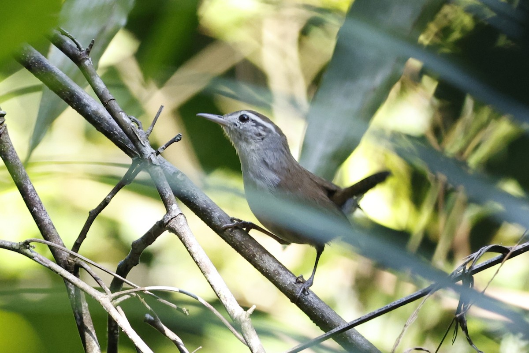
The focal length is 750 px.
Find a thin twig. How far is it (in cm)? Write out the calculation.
Position in the image: (188, 294)
Endpoints: (113, 293), (244, 339)
Span in pixels = √((244 - 113)² + (339 - 293)²) = 139 px
True span ≈ 5.9 cm
Distance from the camera = focal length × true span / span in pixels = 750 × 5.9 / 139 = 31.8 cm
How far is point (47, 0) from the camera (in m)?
0.205
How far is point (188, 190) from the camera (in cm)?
37.1
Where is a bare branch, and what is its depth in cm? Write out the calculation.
Position in the image: (105, 202)
Endpoints: (71, 249), (138, 163)
Span in pixels = √((138 - 71)² + (249 - 163)²) = 109 px
True span ≈ 5.0 cm
Distance from the camera = focal length × true span / span in pixels = 750 × 5.0 / 109 = 34.4 cm
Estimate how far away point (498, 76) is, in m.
0.378
